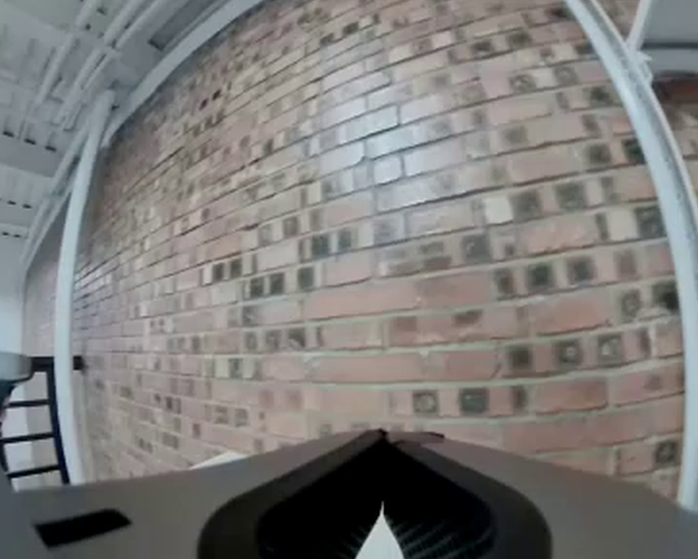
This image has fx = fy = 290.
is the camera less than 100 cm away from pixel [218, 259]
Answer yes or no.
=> yes
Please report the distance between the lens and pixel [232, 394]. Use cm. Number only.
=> 67.1
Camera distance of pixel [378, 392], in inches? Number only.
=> 19.4
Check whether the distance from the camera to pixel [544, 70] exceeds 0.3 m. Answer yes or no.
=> yes
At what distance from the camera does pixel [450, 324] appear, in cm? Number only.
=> 44.8
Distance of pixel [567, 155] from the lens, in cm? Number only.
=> 38.2
